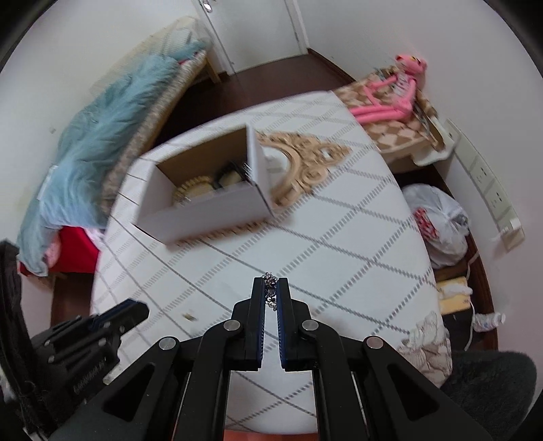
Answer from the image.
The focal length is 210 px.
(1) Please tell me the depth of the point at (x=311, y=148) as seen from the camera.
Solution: 12.0 inches
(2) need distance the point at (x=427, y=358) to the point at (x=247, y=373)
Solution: 7.5 inches
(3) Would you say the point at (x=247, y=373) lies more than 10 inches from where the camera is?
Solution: no
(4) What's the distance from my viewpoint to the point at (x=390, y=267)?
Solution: 7.6 inches
